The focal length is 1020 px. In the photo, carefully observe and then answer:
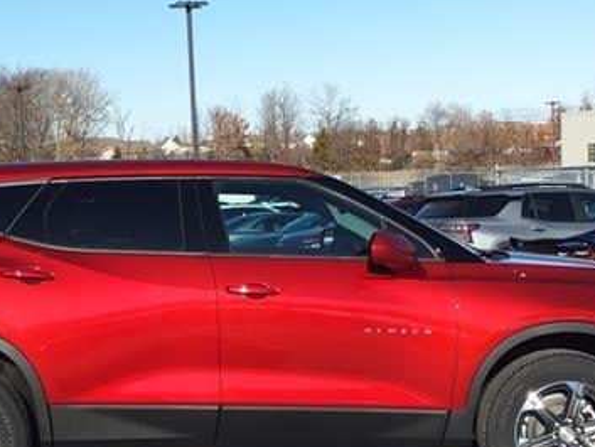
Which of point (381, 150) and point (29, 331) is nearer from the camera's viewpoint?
point (29, 331)

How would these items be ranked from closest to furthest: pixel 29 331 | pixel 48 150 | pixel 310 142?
pixel 29 331 < pixel 48 150 < pixel 310 142

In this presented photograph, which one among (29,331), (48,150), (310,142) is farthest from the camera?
(310,142)

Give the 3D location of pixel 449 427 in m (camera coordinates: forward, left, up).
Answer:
(4.90, -0.73, -0.98)

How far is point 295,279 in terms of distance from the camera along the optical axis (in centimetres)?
480

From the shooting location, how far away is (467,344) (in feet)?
15.9

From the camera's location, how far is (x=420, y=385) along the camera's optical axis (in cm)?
484

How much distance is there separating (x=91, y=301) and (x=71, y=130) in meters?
49.2

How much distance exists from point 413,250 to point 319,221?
0.51 m

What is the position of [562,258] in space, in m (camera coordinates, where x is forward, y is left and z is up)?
(5.60, -1.43, -0.19)

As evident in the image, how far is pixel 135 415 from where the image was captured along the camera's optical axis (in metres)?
4.71

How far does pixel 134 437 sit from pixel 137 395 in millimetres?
211

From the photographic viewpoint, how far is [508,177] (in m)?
36.9

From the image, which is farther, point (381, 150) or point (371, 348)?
point (381, 150)

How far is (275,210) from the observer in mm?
5190

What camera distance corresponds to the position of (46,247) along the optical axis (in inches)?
189

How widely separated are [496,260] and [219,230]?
141 cm

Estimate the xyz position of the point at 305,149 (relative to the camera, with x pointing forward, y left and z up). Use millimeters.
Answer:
(64157, -510, 4611)

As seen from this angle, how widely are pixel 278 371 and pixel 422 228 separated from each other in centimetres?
102

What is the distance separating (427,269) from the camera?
4931 millimetres

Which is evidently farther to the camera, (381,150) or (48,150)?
(381,150)

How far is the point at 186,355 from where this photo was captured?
4.72 m

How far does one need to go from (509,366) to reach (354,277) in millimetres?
874
